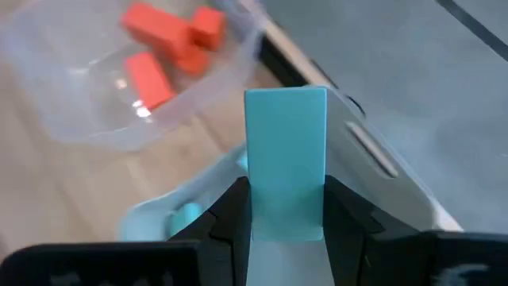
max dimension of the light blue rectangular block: 59 millimeters
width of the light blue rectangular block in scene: 28 millimeters
